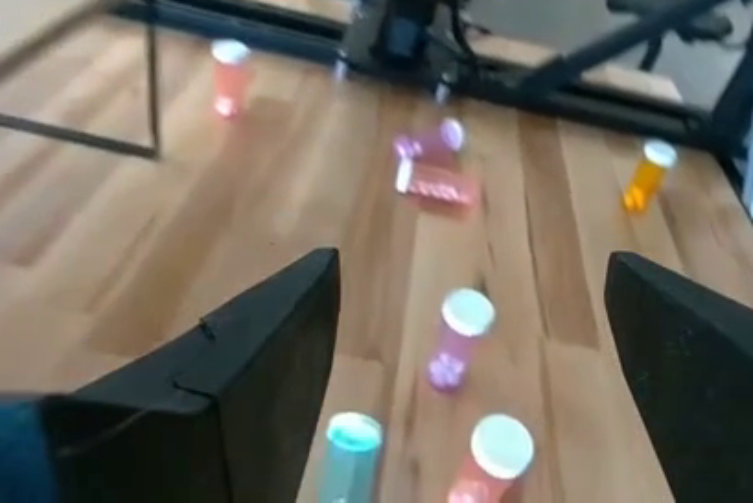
Operator: If you stood in front of the camera looking at it, would the pink bottle @ 232,72 be on your left? Answer in JSON.
Robot: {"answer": "no"}
Operator: With y measured downward from the top of the image, whose center has the higher y number, the pink bottle @ 232,72 or the white cap @ 503,441? Answer in JSON.
Robot: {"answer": "the white cap"}
Operator: If this photo were flipped top-to-bottom, which side of the white cap @ 503,441 would the pink bottle @ 232,72 be on: right or left? Answer in JSON.
Robot: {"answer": "left"}
Operator: If a horizontal line swept down the image from its top edge, which would it touch first, the white cap @ 503,441 or the pink bottle @ 232,72? Answer in JSON.
Robot: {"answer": "the pink bottle"}
Operator: If the pink bottle @ 232,72 were moved to exactly where the white cap @ 503,441 is, would it look bigger in the photo? Answer in JSON.
Robot: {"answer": "yes"}
Operator: Suppose both were swapped for identical balls at the same spots. Which ball would appear tinier, the pink bottle @ 232,72 or the white cap @ 503,441? Answer in JSON.
Robot: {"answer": "the pink bottle"}
